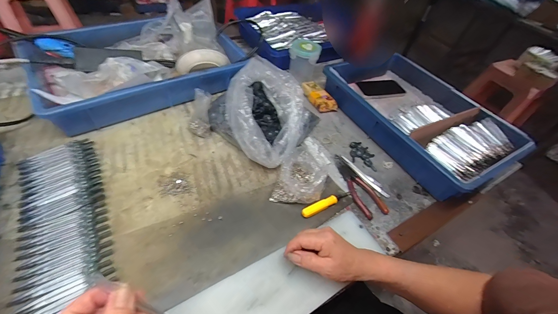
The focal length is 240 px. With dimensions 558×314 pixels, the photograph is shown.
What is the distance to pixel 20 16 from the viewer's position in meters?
1.404

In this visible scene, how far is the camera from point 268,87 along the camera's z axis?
1.749 feet

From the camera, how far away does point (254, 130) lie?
46.5cm

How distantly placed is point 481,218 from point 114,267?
1.386 meters

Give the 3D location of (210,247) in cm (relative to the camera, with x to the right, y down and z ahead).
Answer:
(-10.8, 14.1, 38.0)

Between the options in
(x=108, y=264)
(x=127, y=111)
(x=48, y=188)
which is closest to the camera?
(x=108, y=264)

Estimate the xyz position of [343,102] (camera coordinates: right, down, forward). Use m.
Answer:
(0.163, -0.137, 0.610)

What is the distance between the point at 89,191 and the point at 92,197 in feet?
0.034

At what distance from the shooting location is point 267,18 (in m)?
0.778

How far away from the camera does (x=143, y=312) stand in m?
0.216

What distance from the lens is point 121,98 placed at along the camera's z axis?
476 mm

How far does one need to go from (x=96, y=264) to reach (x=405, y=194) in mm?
530

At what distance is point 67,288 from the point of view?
315 millimetres

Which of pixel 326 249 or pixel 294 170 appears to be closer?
pixel 326 249

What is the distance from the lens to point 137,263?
1.141 ft

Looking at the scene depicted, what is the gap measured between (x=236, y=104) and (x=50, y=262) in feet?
1.217

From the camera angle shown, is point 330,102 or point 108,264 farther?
point 330,102

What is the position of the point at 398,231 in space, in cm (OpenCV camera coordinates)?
(21.0, 13.2, 42.7)

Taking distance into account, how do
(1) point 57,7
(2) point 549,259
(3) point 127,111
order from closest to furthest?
(3) point 127,111
(2) point 549,259
(1) point 57,7

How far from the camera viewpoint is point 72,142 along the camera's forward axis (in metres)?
0.445

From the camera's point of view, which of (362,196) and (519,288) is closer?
(519,288)

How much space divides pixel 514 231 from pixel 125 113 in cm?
154.9

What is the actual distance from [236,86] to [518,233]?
1382 mm
